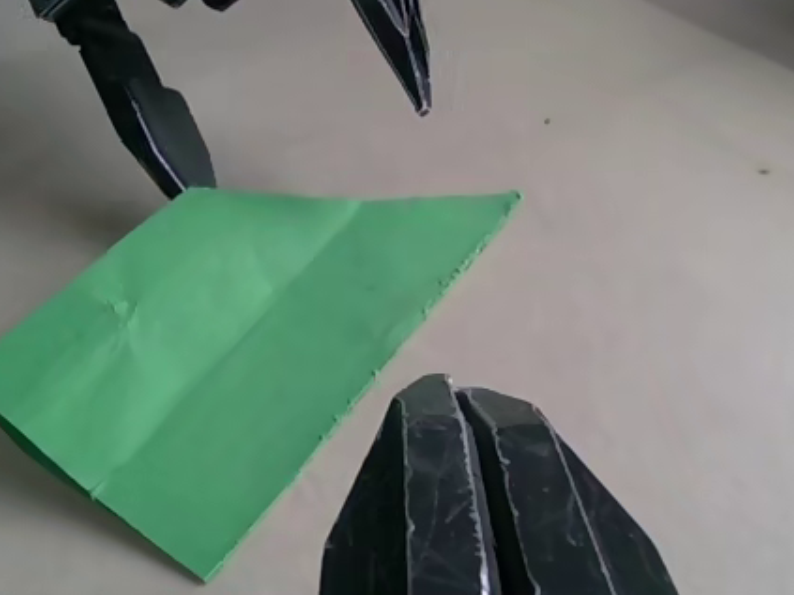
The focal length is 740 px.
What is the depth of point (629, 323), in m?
0.192
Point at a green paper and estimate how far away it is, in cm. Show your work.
Pixel: (188, 372)
Edges: (153, 216), (359, 394)
Size in pixels = sqrt((359 - 153)**2 + (394 - 216)**2) = 272 px
Actual size ~ 6.8 cm
Distance from the camera = focal length * actual size / size in pixels = 740 * 6.8 / 272 = 18.5 cm
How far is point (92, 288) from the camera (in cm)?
17.3
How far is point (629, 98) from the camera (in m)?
0.254
